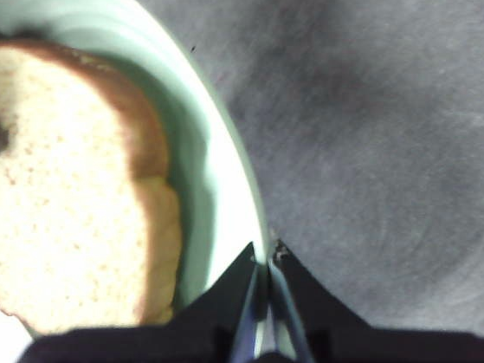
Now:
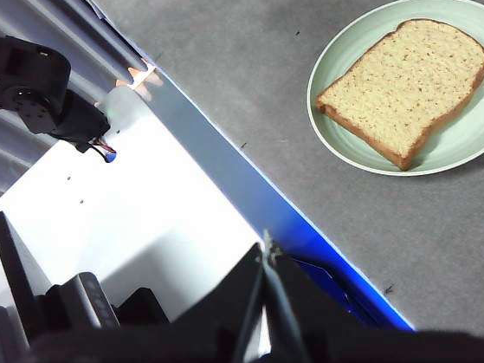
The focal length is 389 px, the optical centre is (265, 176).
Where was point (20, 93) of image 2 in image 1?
out of view
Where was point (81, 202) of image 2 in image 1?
out of view
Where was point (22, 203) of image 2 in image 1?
out of view
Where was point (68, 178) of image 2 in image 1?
out of view
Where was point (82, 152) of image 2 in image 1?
out of view
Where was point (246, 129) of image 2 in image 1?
hidden
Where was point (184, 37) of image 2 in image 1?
hidden
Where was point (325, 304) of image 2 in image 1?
on the gripper
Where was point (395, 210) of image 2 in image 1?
hidden
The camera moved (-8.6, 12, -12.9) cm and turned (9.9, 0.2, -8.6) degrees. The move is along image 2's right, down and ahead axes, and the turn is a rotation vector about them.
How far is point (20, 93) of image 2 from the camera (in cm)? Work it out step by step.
Same point in image 1: out of view, so can't triangulate
Depth by eye: about 38.8 cm
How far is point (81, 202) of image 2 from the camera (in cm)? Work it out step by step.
Same point in image 1: out of view, so can't triangulate
Depth by eye: about 50.2 cm
